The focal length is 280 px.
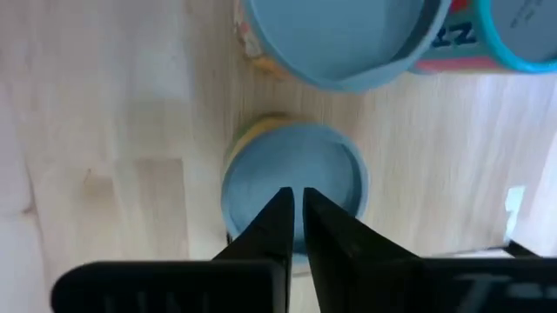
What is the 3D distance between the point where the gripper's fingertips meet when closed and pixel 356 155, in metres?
0.05

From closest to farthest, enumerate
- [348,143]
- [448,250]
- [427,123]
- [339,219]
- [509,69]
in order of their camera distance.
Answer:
[339,219], [509,69], [348,143], [427,123], [448,250]

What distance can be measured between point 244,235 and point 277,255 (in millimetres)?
12

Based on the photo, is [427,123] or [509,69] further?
[427,123]

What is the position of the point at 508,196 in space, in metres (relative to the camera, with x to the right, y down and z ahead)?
(0.158, 0.029, 0.191)

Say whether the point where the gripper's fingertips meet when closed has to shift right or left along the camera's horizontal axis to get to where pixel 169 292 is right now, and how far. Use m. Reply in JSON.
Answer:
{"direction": "left", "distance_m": 0.024}

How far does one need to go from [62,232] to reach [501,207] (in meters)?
0.29

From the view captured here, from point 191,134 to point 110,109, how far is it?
0.05 meters

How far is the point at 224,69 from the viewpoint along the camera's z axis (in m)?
0.17

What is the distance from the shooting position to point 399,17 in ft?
0.30

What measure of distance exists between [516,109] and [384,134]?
3.52 inches

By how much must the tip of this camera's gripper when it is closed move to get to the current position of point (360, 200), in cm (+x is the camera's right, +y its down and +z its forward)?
(3.3, 0.5, 3.9)

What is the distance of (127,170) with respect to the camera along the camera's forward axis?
17.8cm

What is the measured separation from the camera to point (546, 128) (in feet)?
0.59

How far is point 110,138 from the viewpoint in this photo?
6.71 inches

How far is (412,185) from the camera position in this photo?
17.2 cm

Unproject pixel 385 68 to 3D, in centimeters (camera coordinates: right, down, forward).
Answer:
(3.4, -2.7, 8.7)

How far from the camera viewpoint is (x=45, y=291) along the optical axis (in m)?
0.19

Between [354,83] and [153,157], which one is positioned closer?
[354,83]

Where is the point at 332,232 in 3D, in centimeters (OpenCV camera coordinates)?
(1.4, 1.9, 6.9)

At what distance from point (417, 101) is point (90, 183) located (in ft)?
0.66

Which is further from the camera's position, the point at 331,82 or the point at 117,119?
the point at 117,119

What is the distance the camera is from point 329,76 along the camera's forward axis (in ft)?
0.29

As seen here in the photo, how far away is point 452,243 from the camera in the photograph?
0.19 m

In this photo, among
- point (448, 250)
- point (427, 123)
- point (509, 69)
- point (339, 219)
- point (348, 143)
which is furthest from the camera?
point (448, 250)

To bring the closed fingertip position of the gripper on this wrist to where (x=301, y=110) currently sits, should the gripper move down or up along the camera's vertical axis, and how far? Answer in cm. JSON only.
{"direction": "up", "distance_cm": 4.1}
